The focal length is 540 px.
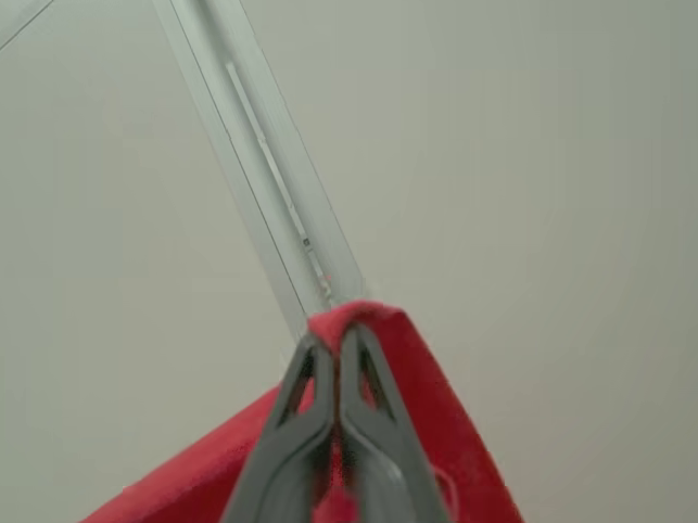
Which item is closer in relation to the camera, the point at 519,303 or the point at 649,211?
the point at 649,211

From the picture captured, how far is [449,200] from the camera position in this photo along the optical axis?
0.414 m

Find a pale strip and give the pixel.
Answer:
[244, 100]

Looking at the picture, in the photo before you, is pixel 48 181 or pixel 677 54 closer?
pixel 677 54

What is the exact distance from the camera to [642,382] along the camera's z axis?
341 millimetres

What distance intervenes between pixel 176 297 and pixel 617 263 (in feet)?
1.128

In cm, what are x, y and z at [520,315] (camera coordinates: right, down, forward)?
(12.2, 3.9, 38.4)

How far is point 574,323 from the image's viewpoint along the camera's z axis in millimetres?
362

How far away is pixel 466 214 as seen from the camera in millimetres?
406

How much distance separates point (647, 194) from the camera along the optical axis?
1.125 feet

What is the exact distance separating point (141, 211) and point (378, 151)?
212mm

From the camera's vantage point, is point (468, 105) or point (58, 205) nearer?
point (468, 105)

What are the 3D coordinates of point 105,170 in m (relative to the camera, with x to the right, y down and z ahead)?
(-0.218, -0.081, 0.473)

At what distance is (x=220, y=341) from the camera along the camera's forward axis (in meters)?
0.453

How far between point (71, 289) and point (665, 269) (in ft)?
1.565

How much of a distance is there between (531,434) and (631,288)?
130 mm

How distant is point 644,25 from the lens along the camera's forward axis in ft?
1.135

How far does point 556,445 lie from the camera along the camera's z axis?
38.0 centimetres
